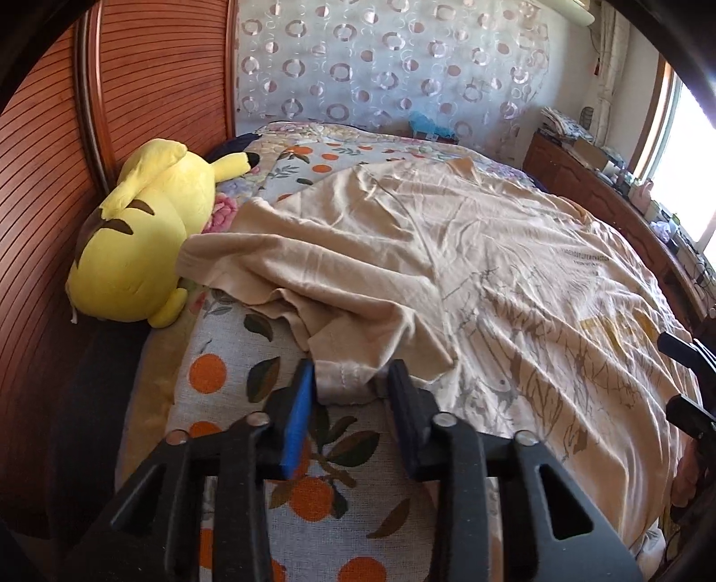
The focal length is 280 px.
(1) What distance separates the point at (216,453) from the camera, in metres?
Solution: About 0.065m
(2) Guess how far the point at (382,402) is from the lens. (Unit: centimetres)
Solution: About 12.1cm
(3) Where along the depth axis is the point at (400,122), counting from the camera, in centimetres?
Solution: About 161.4cm
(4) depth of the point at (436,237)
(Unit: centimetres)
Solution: About 20.3cm
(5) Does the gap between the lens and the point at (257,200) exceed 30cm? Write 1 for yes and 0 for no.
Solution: 0
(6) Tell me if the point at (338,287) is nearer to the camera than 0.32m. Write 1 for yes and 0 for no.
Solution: 1
